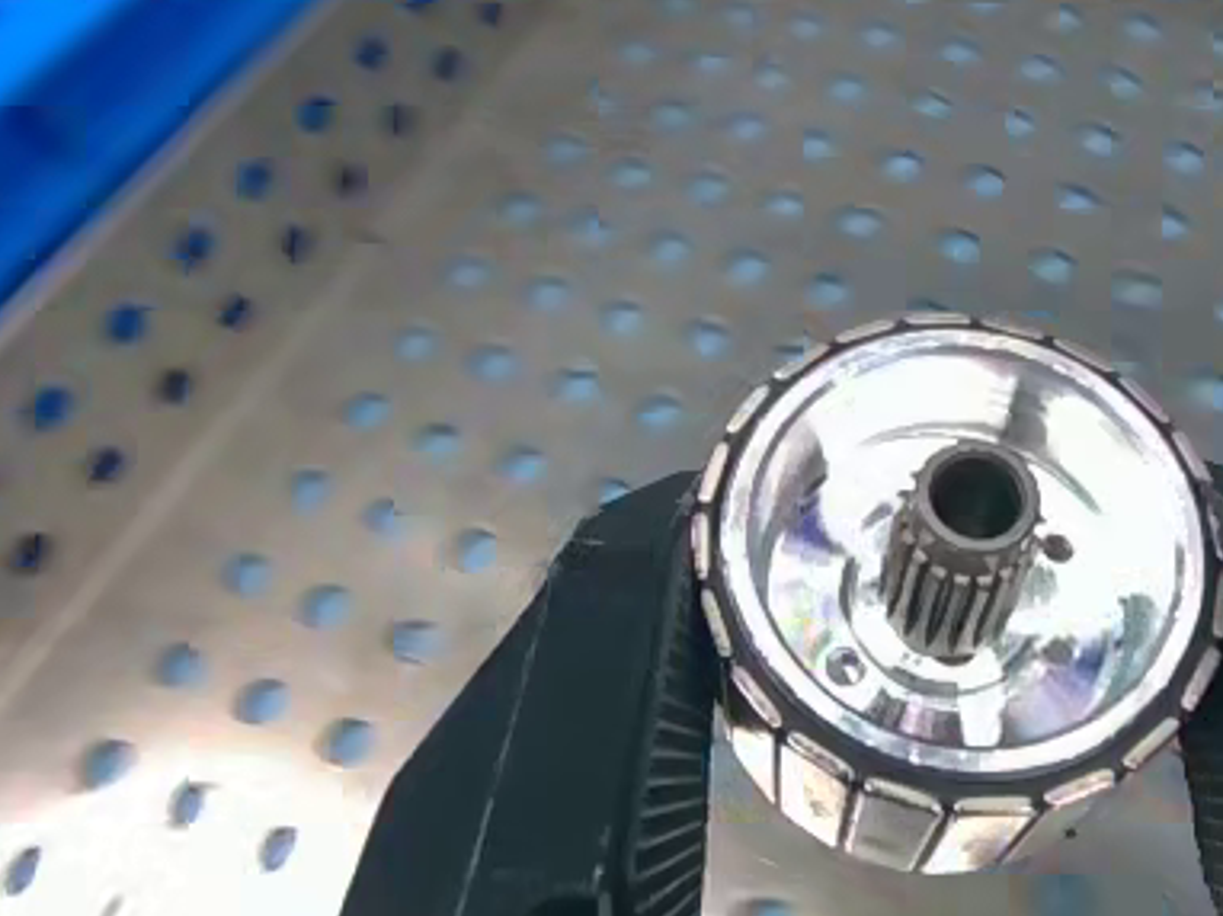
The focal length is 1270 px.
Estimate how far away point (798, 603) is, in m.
0.087
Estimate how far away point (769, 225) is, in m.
0.227
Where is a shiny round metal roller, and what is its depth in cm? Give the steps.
Pixel: (965, 600)
Edges: (716, 638), (1216, 538)
Apparent size = sqrt((1216 - 716)^2 + (638 - 538)^2) = 510 px
Physical size ≈ 3.4 cm
Depth = focal length * physical size / apparent size = 1270 * 3.4 / 510 = 8.5 cm
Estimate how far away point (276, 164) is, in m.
0.210
